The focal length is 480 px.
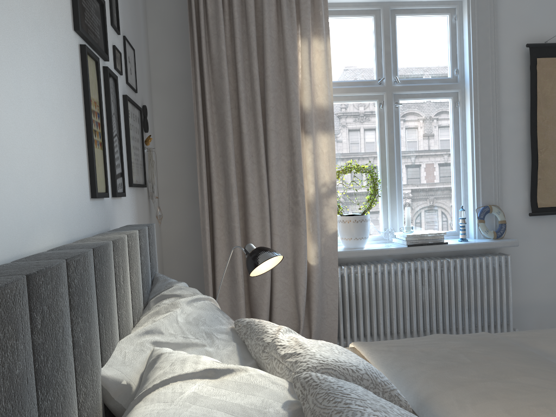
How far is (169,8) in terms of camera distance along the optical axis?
2977mm

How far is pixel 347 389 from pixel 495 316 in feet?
8.44

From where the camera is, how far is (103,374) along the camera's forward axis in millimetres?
1052

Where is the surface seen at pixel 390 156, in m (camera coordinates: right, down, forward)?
(0.75, -0.41, 3.23)

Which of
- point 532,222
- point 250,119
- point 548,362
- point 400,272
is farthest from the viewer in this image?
point 532,222

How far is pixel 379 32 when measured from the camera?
3205mm

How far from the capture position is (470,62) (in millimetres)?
3175

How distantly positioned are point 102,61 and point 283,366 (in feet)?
4.39

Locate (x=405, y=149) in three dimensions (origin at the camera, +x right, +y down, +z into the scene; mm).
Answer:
(874, -463, 3291)

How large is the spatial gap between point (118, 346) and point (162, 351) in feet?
0.35

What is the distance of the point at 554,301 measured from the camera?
3316 millimetres

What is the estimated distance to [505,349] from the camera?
1.57 meters

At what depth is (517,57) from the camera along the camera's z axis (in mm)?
3200

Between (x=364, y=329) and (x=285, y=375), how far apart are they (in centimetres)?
201

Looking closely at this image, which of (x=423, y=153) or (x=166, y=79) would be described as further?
(x=423, y=153)

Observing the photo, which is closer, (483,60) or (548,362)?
(548,362)

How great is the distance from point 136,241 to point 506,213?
8.73ft

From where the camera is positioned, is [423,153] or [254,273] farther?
[423,153]

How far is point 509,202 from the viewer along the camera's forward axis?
10.7 ft

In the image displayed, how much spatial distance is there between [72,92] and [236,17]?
1.57 m

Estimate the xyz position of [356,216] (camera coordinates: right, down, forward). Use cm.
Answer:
(49, -1, 304)

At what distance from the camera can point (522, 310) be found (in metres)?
3.30

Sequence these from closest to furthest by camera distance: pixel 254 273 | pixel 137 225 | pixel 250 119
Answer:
1. pixel 137 225
2. pixel 254 273
3. pixel 250 119
